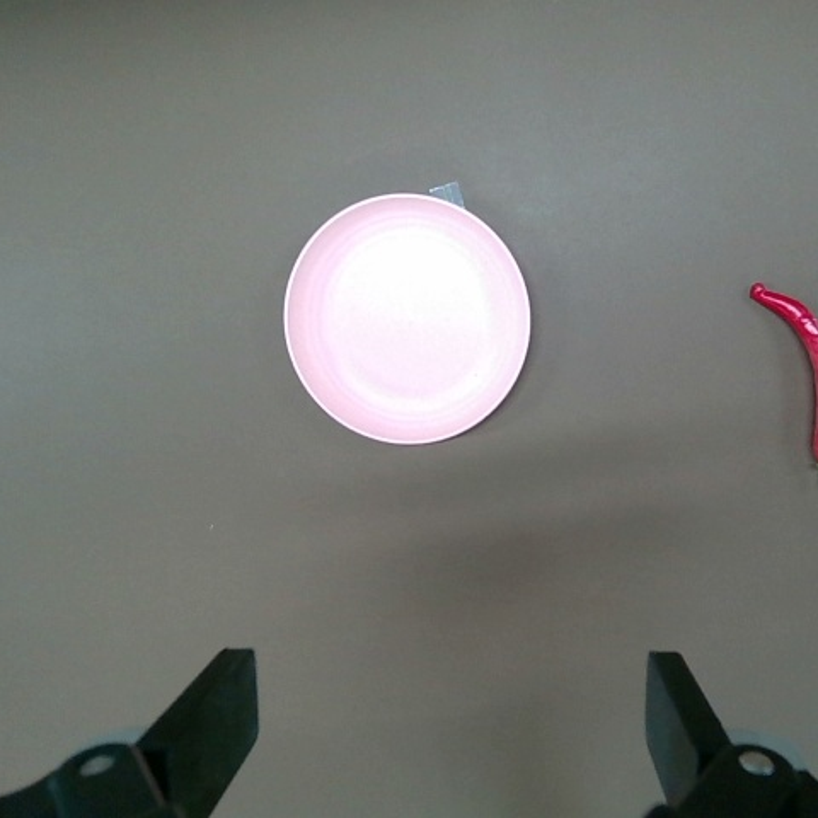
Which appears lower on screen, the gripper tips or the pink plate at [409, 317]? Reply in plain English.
In the picture, the gripper tips appear lower than the pink plate at [409, 317].
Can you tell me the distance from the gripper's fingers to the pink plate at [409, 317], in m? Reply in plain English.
From the end effector fingertips to the pink plate it is 0.411 m.
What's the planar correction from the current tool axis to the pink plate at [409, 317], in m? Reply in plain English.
The alignment correction needed for the pink plate at [409, 317] in gripper coordinates is 0.061 m to the left and 0.110 m up.
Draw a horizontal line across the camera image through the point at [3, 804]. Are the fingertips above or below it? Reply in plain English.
In the camera image, the fingertips are above the point at [3, 804].
